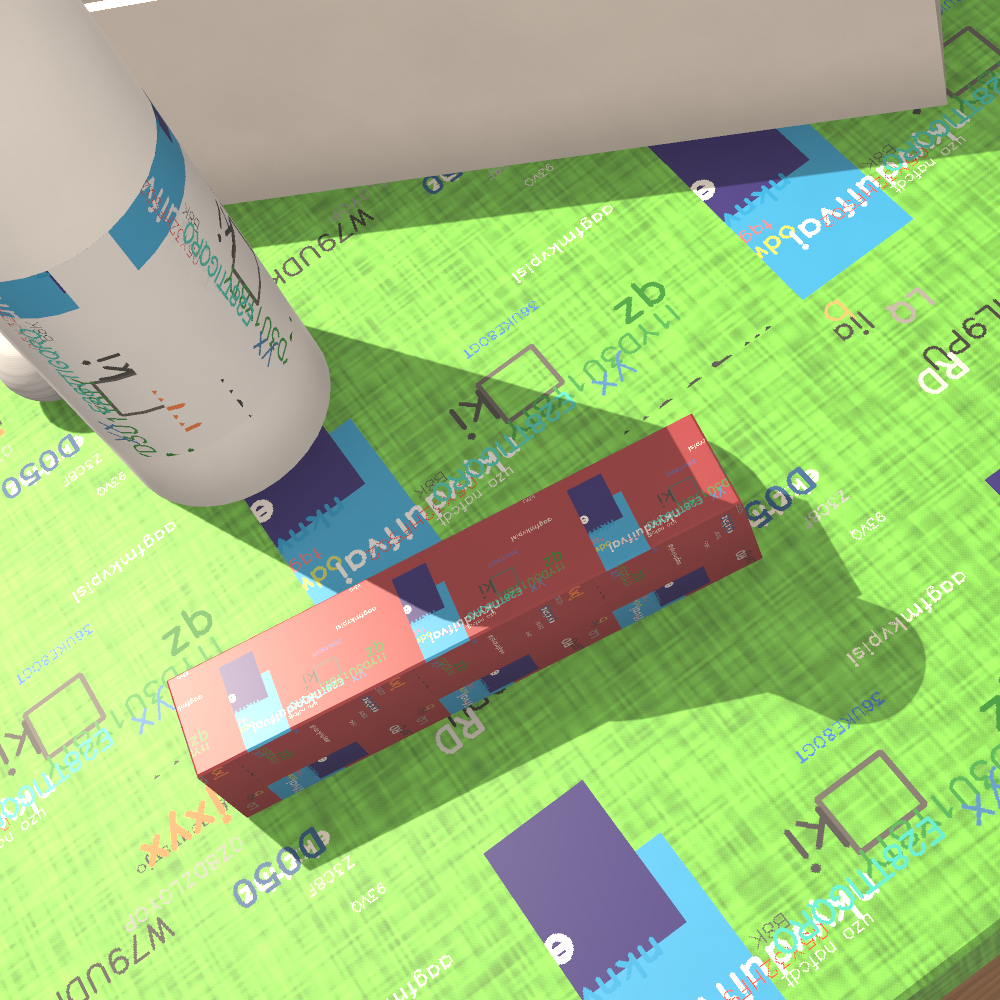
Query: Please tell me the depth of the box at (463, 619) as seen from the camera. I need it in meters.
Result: 0.607 metres.
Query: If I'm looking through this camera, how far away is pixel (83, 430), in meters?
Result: 0.748 metres.
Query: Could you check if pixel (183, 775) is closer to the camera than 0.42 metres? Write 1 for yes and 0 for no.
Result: 0
